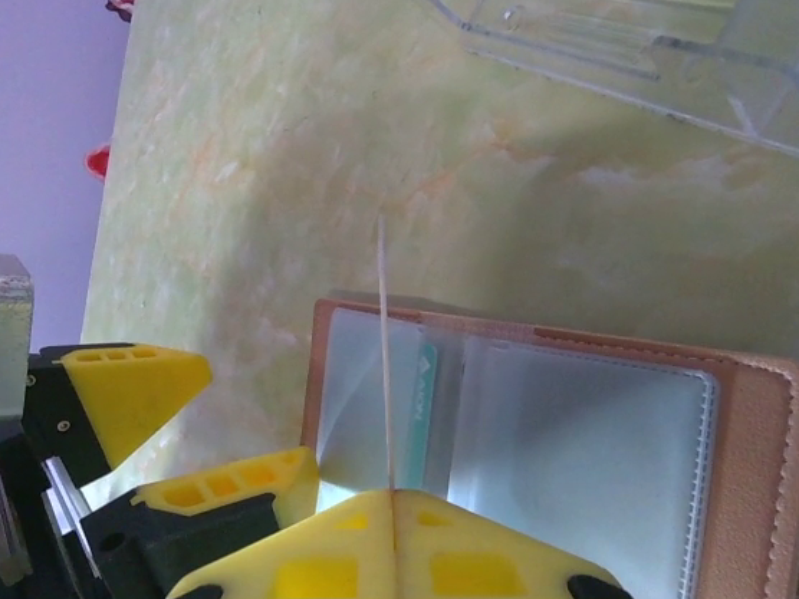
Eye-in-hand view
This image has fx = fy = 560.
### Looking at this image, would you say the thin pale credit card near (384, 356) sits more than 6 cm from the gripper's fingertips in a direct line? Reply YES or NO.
YES

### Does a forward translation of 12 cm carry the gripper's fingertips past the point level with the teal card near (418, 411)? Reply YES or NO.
YES

